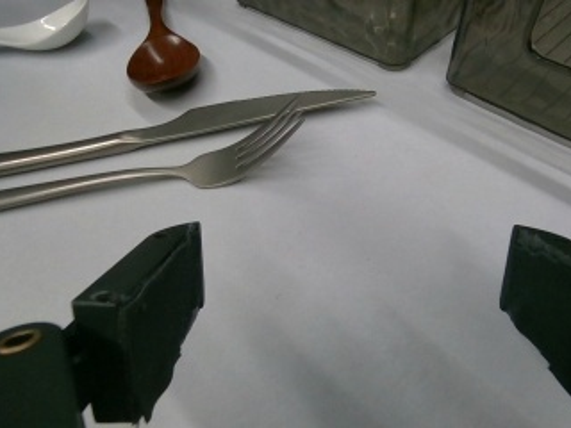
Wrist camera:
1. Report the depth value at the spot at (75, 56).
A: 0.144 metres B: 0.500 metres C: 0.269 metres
C
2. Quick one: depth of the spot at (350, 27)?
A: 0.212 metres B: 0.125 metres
A
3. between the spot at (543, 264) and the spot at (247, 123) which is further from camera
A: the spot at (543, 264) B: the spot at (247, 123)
B
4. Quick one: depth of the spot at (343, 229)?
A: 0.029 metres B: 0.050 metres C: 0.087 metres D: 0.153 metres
D
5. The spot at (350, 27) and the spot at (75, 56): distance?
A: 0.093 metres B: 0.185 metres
B
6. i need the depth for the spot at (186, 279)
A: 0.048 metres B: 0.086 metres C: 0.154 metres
B
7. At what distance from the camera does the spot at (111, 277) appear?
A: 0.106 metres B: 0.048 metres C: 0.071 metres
C
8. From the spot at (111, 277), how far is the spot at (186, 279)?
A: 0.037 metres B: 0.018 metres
B
